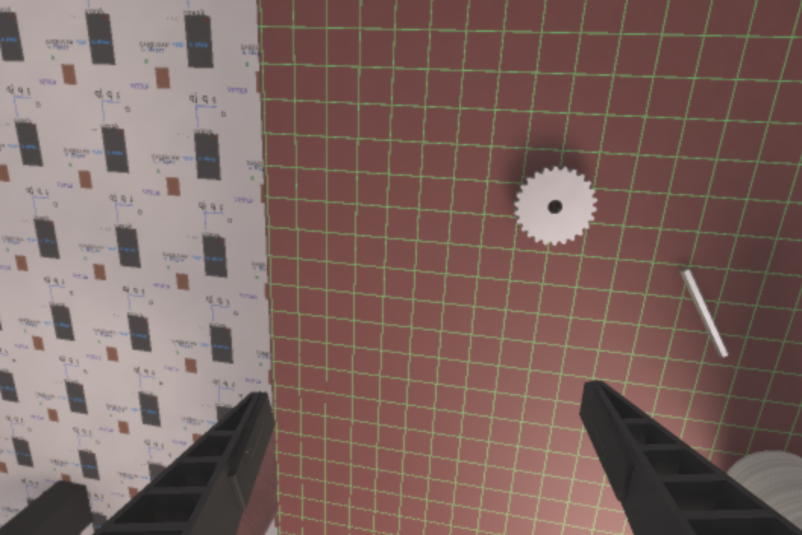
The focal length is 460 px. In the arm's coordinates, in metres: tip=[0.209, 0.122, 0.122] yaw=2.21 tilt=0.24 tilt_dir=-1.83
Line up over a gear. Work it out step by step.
Gear: at (567, 211)
Spot straight below the gripper: (453, 283)
Error right in the picture ≈ 0.064 m
Error up in the picture ≈ 0.044 m
Picture right, in the arm's axes = (cos(yaw), sin(yaw)) = (cos(2.21), sin(2.21)) = (-0.597, 0.803)
Picture up, in the arm's axes = (-sin(yaw), cos(yaw)) = (-0.803, -0.597)
Move = error right × picture right + error up × picture up = 0.064 × (-0.597, 0.803) + 0.044 × (-0.803, -0.597) = (-0.074, 0.025) m
Target = tip + move = (0.209, 0.122) + (-0.074, 0.025) = (0.135, 0.147) m
Distance to move = √((-0.074)² + 0.025²) = 0.078 m
Lined up before moving (within 0.02 m)? 0.078 ≥ 0.02, so no
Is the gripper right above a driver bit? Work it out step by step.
Driver bit: at (704, 312)
Spot straight below the gripper: (453, 283)
Error right in the picture ≈ 0.140 m
Error up in the picture ≈ -0.016 m
Picture right, in the arm's axes = (cos(yaw), sin(yaw)) = (cos(2.21), sin(2.21)) = (-0.597, 0.803)
Picture up, in the arm's axes = (-sin(yaw), cos(yaw)) = (-0.803, -0.597)
Move = error right × picture right + error up × picture up = 0.140 × (-0.597, 0.803) + (-0.016) × (-0.803, -0.597) = (-0.071, 0.122) m
Target = tip + move = (0.209, 0.122) + (-0.071, 0.122) = (0.138, 0.244) m
Distance to move = √((-0.071)² + 0.122²) = 0.141 m
Lined up (within 0.02 m)? 0.141 ≥ 0.02, so no
